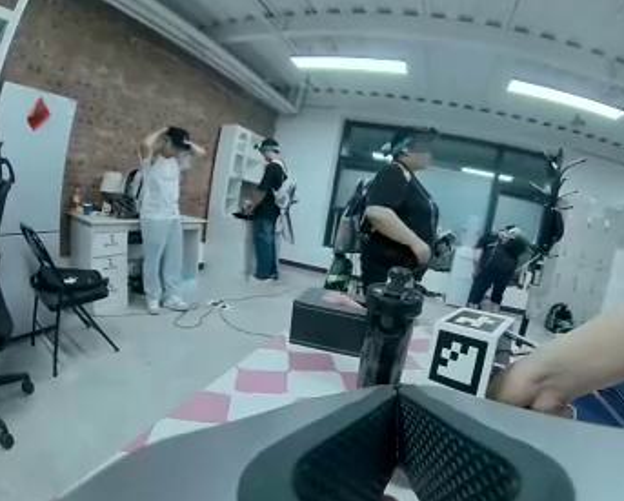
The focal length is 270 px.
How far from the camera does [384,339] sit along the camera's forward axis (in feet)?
1.366

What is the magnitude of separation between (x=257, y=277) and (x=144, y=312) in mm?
1604

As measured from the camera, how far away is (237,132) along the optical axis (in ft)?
12.114

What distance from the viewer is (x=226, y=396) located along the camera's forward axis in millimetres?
431

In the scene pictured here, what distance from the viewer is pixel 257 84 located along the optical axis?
143.05 inches

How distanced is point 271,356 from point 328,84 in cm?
454.5

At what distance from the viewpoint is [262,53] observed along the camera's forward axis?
3.451m

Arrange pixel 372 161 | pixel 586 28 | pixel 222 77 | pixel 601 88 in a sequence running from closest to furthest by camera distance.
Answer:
pixel 586 28
pixel 601 88
pixel 222 77
pixel 372 161

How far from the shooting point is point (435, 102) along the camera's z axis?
3.680 metres

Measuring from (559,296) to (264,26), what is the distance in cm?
513.4

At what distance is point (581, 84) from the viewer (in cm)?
177.5

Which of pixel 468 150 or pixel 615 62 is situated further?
pixel 468 150

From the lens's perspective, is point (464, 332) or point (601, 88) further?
point (601, 88)

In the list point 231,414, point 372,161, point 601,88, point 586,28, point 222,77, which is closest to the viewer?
point 231,414

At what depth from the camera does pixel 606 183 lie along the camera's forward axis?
264.4 cm

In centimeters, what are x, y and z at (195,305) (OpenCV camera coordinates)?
(-114.6, 52.2, 273.0)

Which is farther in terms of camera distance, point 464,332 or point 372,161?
point 372,161

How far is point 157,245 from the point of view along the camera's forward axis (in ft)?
8.001

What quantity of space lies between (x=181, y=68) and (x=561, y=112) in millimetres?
4915

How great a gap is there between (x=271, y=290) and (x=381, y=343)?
123.88 inches

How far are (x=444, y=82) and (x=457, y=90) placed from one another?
238 mm

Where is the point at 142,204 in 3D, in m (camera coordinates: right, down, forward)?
(-1.473, -0.374, 2.340)

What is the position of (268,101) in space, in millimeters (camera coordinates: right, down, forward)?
(-797, -2375, 4259)
